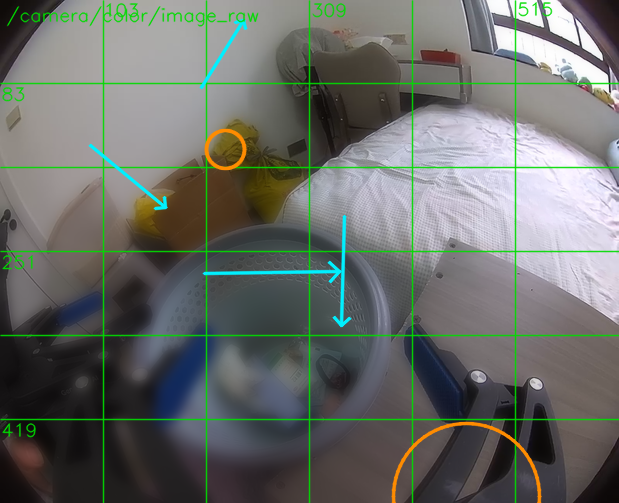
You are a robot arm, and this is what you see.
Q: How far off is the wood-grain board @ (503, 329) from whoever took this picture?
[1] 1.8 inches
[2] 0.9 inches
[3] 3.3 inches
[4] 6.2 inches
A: 4
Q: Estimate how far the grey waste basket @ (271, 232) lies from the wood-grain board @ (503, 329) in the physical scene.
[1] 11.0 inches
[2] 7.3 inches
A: 1
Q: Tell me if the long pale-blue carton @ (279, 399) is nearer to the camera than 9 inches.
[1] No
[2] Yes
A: 1
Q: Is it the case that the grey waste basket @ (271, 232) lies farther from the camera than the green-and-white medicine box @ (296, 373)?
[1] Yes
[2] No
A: 2
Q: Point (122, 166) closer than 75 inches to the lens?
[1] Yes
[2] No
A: 1
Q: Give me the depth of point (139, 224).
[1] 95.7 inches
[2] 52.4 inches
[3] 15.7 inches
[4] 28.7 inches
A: 4
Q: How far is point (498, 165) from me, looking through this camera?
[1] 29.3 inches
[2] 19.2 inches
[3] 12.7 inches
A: 2
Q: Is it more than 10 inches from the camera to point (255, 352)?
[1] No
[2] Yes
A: 2
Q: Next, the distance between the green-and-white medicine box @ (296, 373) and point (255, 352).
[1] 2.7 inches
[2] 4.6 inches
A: 2
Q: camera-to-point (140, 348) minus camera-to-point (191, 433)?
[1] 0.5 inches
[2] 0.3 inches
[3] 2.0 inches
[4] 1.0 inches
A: 3
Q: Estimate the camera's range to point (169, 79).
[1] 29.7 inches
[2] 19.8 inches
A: 1
